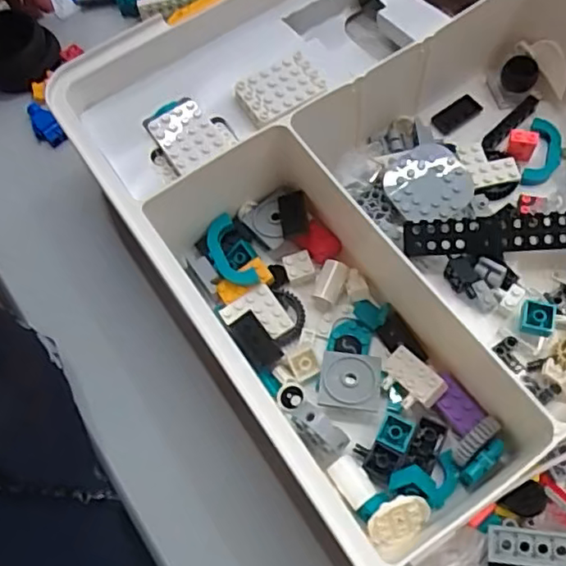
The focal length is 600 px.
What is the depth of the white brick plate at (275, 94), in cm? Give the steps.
Edge pixels: (243, 109), (316, 66)
Real size: about 4.8 cm
Apparent size = sqrt((316 - 243)^2 + (109 - 66)^2) = 85 px
Depth = focal length * real size / apparent size = 600 * 4.8 / 85 = 33.9 cm
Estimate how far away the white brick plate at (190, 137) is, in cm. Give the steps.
Edge pixels: (167, 161), (225, 125)
Real size: about 3.8 cm
Apparent size = sqrt((225 - 167)^2 + (161 - 125)^2) = 68 px
Depth = focal length * real size / apparent size = 600 * 3.8 / 68 = 33.5 cm
